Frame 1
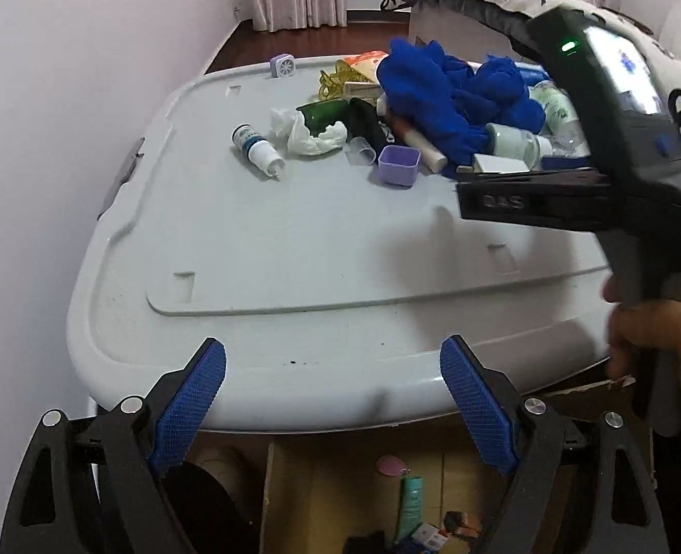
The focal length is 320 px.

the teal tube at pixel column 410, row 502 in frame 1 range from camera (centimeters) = 37.1
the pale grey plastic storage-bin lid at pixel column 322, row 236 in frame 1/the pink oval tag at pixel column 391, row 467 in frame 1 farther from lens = pink oval tag
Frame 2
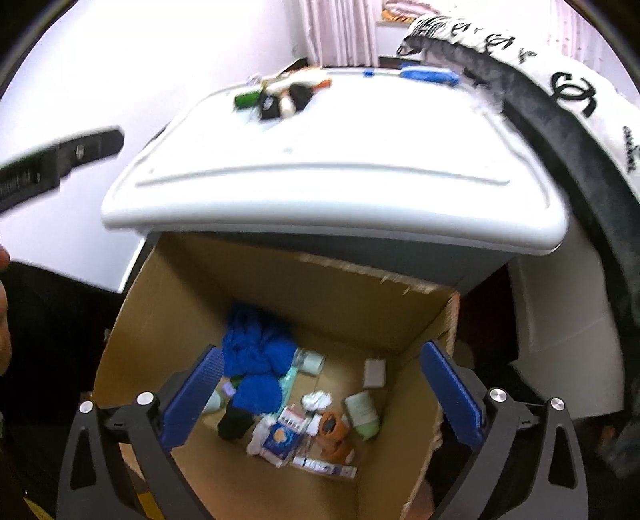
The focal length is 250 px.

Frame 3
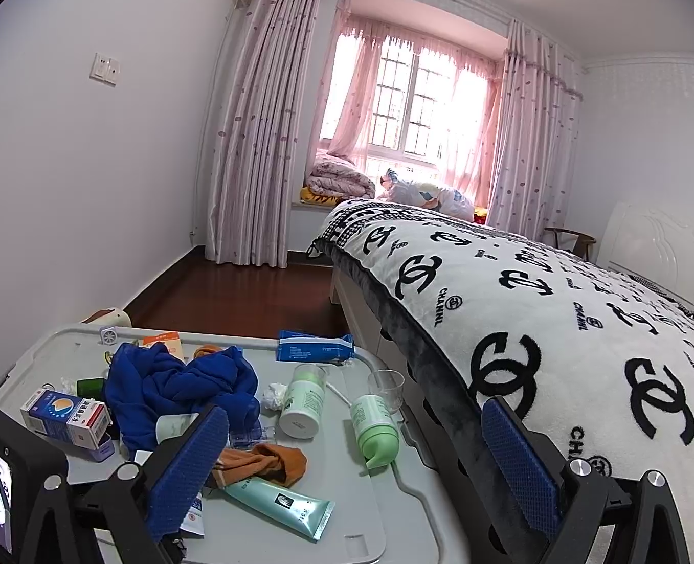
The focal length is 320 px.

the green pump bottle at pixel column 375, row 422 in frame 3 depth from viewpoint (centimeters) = 31.3
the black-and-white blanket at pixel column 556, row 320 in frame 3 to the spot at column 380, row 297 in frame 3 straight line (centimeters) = 33.2
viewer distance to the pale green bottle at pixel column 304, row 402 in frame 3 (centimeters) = 32.9
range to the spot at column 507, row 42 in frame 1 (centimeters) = 56.4
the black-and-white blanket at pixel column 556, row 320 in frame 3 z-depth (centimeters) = 30.3
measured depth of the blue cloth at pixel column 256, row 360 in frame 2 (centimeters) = 40.6
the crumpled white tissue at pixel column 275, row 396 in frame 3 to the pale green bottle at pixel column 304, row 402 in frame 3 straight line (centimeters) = 5.3
